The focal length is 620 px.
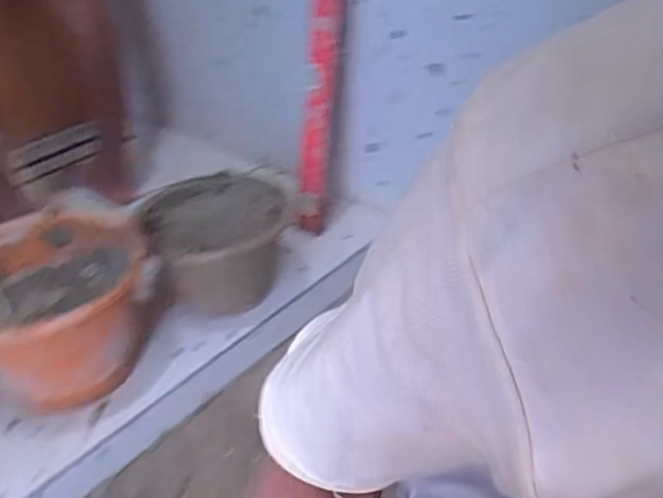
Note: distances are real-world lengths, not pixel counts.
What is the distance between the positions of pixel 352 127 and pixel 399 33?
0.201m

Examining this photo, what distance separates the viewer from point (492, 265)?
0.184m

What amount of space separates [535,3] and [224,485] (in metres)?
0.824

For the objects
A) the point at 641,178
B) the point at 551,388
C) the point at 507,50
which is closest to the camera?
the point at 641,178

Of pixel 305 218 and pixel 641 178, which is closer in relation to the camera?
pixel 641 178

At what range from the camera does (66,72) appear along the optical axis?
1539 millimetres

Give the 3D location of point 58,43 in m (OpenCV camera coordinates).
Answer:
(-0.650, -0.488, 1.467)

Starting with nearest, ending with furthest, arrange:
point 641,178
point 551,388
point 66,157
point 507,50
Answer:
point 641,178, point 551,388, point 507,50, point 66,157

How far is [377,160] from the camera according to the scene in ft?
3.935

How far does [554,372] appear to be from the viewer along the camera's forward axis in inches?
7.30

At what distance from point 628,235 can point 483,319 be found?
0.052 meters

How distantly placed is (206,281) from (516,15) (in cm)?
61.2

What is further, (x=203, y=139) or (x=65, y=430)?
(x=203, y=139)

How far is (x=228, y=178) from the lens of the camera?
1107mm

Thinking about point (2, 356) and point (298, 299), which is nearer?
point (2, 356)

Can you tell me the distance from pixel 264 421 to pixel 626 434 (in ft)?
0.656

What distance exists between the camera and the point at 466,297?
19.7cm

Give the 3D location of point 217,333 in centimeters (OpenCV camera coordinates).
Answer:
(-18.2, 13.6, 98.5)

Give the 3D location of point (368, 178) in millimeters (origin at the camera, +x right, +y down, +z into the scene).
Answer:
(72, -137, 1204)

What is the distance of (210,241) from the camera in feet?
3.031

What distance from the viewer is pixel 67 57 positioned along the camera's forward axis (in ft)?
4.920

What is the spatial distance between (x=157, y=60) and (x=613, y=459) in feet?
5.189

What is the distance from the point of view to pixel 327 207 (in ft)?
3.824
